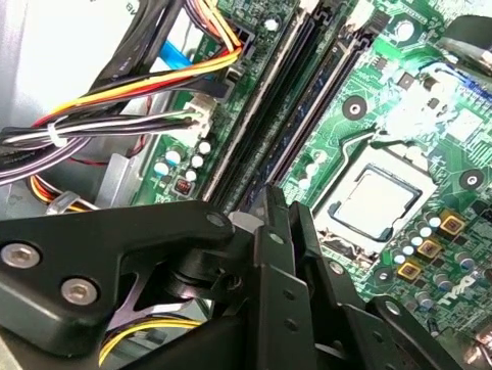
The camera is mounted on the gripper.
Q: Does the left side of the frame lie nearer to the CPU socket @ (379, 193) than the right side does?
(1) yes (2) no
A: 2
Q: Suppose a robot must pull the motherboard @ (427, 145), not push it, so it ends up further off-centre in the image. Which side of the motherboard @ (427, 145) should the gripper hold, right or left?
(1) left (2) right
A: 2
